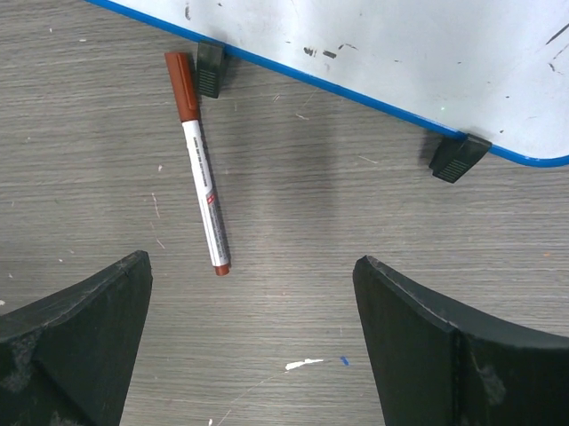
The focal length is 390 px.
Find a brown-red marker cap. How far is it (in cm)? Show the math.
Position in the image: (176, 58)
Edge pixels: (175, 52), (189, 120)
Span in the image = √((189 - 175)² + (120 - 52)²) = 69 px
Physical span ≈ 3.9 cm
Distance from the camera = focal length × physical span / span in the image = 390 × 3.9 / 69 = 22.0 cm
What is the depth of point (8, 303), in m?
0.29
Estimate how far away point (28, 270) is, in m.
0.28
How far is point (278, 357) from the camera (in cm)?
27.0
